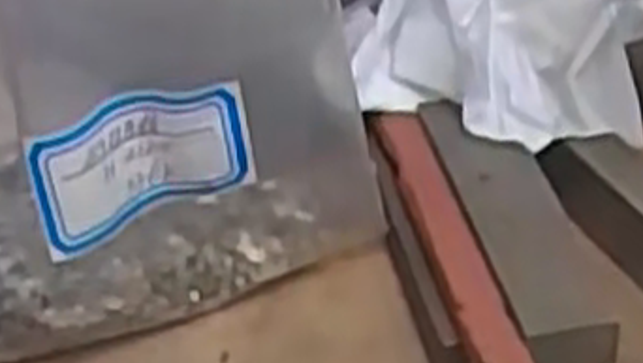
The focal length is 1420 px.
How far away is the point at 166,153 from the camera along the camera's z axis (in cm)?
36.4

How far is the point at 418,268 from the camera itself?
392mm

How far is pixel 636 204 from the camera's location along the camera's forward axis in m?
0.40

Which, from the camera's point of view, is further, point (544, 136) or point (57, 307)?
point (544, 136)

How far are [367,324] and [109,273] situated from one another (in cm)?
7.3

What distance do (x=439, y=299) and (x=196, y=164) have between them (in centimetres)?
7.3

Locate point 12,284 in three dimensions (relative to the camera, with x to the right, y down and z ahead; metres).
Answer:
(-0.083, 0.028, 0.378)

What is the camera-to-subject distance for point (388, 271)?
409 mm

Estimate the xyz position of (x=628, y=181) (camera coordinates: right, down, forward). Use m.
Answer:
(0.087, 0.000, 0.409)

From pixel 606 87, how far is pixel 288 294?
11.0 cm

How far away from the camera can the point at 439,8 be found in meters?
0.43

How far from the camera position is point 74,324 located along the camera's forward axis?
0.37 metres

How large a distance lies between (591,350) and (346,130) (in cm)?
11.6

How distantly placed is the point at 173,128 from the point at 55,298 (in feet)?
0.19

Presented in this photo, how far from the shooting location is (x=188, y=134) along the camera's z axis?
359 millimetres

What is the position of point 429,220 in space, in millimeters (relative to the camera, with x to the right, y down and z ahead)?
(29, 11, 387)

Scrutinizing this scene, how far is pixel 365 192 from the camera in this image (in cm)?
42.5

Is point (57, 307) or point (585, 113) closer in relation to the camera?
point (57, 307)

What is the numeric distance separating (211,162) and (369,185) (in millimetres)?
76

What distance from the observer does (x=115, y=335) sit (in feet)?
1.26
